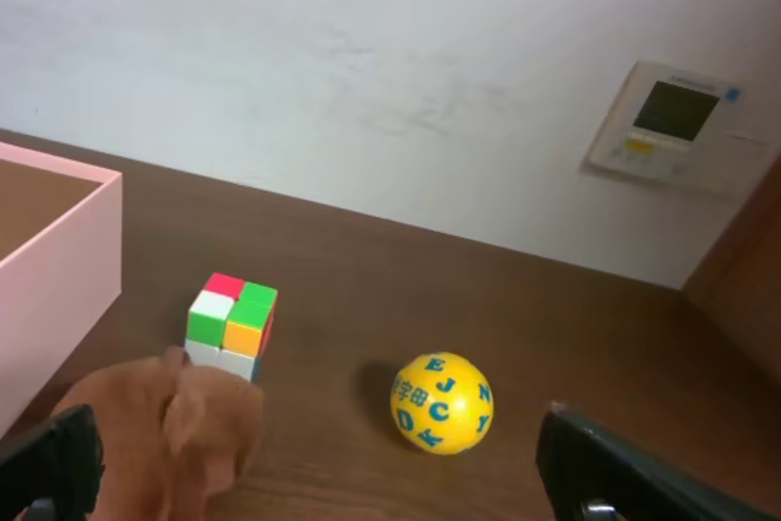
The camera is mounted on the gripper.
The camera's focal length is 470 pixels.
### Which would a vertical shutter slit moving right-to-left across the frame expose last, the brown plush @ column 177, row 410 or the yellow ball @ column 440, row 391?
the brown plush

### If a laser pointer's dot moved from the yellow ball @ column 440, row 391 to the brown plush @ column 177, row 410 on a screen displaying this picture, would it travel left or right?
left

